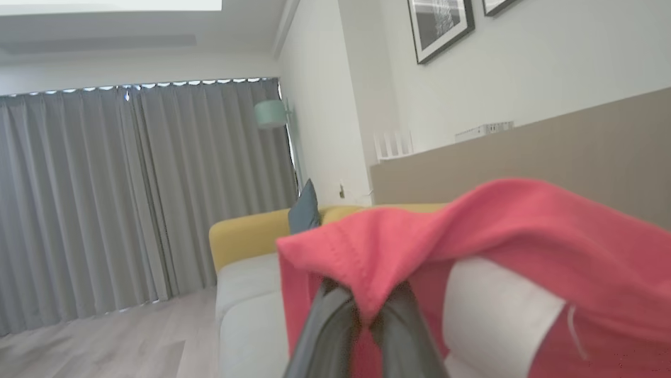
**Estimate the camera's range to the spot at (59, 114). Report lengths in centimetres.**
Close to 331.0 cm.

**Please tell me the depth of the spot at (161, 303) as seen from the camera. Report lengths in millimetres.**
Roughly 3238 mm from the viewpoint.

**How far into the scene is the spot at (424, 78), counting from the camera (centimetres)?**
It's about 184.6 cm away.

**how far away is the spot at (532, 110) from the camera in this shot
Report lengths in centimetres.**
I'd say 123.2 cm.

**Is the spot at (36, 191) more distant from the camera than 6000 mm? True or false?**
false

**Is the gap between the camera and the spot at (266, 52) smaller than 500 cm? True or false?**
true

